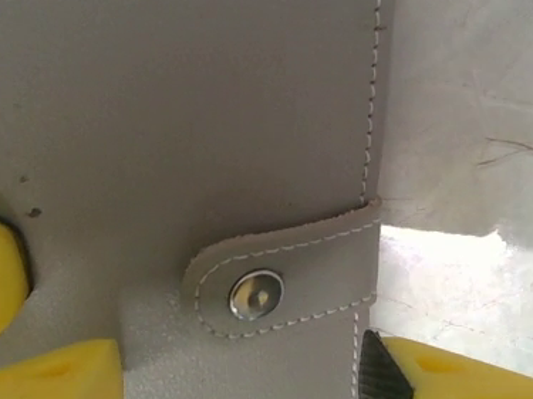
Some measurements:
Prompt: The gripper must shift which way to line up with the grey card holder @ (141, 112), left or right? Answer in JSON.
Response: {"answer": "left"}

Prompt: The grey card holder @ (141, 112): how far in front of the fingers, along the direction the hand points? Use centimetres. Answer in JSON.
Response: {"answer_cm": 1.1}

